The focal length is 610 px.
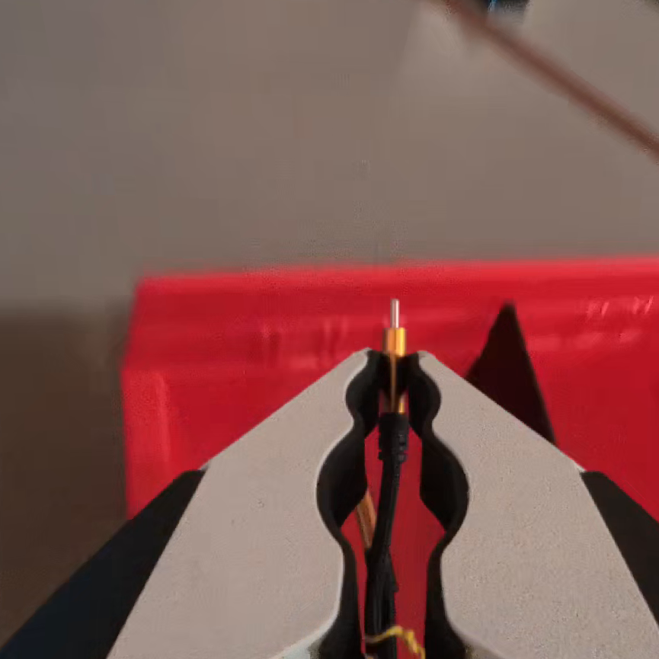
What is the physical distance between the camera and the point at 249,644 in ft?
0.220

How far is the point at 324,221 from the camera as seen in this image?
36.5cm

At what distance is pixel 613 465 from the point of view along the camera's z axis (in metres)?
0.301

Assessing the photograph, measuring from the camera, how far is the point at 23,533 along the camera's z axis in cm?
25.6

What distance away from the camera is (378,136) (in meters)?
0.407

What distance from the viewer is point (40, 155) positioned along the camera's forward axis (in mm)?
360

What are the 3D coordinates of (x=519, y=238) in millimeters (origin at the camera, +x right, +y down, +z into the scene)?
(121, -54, 380)

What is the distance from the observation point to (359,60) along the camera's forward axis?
1.453ft

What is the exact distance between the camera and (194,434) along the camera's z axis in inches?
11.15

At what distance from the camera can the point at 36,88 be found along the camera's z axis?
1.265 feet

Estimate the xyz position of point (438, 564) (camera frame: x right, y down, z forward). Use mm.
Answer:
(15, 31, 75)
